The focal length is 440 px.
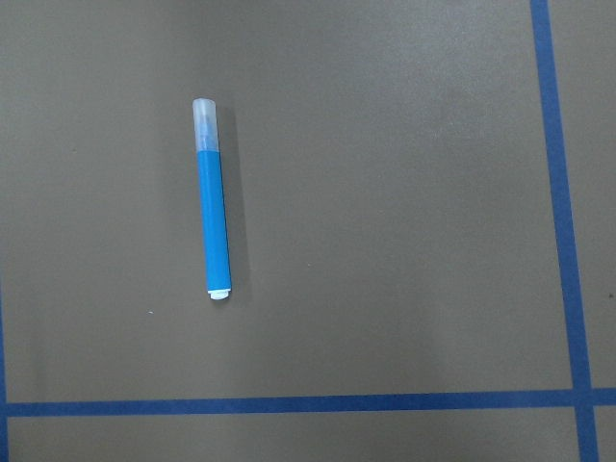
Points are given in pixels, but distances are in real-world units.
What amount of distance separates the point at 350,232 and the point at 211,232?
0.092 metres

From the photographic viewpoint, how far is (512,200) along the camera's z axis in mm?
269

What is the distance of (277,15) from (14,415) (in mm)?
345

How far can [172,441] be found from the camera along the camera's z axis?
30.1 centimetres

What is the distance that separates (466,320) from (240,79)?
217 mm

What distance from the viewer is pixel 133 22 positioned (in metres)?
0.325

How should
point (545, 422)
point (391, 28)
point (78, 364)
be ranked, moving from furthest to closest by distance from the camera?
point (78, 364)
point (391, 28)
point (545, 422)

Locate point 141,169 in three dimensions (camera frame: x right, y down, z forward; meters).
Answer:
(-0.119, -0.043, 0.317)

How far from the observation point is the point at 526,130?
0.270 metres

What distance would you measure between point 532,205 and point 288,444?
0.702ft

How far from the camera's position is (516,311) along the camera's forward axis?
0.265 meters

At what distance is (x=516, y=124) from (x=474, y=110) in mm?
27

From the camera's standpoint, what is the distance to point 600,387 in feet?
0.835

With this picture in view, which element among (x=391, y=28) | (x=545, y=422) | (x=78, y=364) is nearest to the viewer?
(x=545, y=422)

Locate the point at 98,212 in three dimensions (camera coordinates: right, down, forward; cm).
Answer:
(-15.2, -1.2, 32.2)

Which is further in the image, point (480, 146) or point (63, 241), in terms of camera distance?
point (63, 241)

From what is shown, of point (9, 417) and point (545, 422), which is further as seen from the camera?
point (9, 417)

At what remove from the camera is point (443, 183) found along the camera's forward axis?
0.911ft

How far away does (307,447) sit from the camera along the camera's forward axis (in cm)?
28.4

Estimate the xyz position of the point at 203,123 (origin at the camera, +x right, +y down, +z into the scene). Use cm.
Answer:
(-7.1, -7.1, 29.9)

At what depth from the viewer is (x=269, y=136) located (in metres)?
0.301

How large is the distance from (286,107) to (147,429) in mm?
240

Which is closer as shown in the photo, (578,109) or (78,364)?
(578,109)
